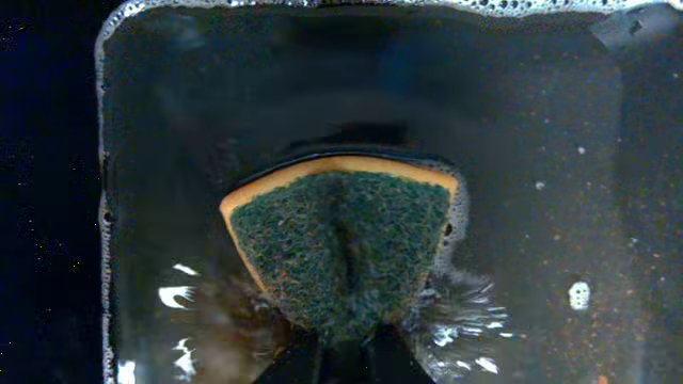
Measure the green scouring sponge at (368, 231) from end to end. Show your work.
Actual span ≈ 5.0 cm
Edges: (257, 283), (456, 191)
Apparent span = √((456 - 257)² + (283 - 191)²) = 219 px
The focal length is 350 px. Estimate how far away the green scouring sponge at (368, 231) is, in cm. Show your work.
Depth = focal length × actual span / apparent span = 350 × 5.0 / 219 = 8.0 cm
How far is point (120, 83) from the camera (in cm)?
9.4
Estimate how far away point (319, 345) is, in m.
0.07
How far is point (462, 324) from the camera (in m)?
0.09
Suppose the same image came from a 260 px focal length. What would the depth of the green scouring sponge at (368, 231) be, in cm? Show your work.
Depth = focal length × actual span / apparent span = 260 × 5.0 / 219 = 5.9 cm
